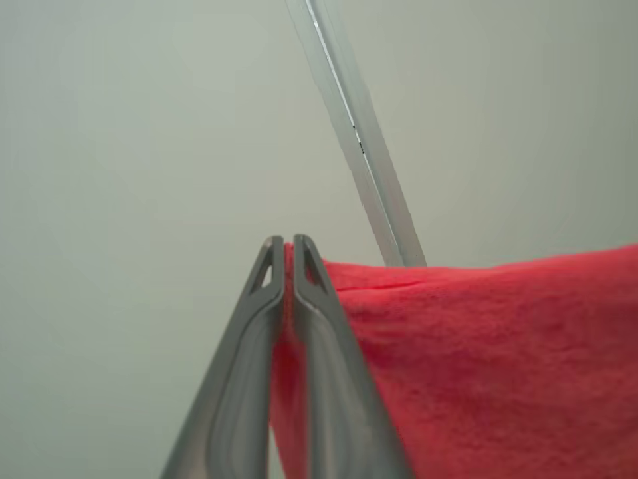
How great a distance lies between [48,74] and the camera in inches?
17.78

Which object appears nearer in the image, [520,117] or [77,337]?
[77,337]

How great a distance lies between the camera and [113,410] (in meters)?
0.54

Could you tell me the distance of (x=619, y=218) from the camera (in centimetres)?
66.8

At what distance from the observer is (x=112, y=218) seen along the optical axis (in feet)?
1.64

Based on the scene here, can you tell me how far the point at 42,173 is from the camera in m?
0.47

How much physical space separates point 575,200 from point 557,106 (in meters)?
0.17

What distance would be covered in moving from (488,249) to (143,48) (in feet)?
2.27

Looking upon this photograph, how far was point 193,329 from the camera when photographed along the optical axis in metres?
0.55

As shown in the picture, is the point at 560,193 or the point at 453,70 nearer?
the point at 453,70

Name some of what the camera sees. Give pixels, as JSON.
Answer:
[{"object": "garment", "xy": [518, 366]}]

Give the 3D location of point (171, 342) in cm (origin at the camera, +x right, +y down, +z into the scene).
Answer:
(-25.7, 18.0, 54.4)

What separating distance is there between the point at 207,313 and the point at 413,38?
0.58 metres

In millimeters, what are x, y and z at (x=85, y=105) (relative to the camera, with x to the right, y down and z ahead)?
(-378, -218, 472)

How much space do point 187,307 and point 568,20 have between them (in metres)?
0.82

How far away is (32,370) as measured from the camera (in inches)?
19.51

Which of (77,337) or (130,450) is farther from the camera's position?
(130,450)

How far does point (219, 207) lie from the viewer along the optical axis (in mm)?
537
